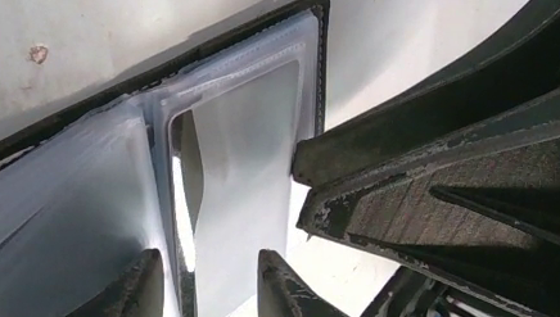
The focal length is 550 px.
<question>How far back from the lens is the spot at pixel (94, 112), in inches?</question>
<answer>4.9 inches</answer>
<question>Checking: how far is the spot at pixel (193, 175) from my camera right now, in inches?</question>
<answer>6.0 inches</answer>
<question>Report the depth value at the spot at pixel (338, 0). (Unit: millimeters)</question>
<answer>201 millimeters</answer>
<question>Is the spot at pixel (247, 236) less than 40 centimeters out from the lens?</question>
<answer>Yes</answer>
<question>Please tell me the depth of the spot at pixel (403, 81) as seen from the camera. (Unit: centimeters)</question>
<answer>27.5 centimeters</answer>
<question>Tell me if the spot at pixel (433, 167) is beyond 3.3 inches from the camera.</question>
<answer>Yes</answer>
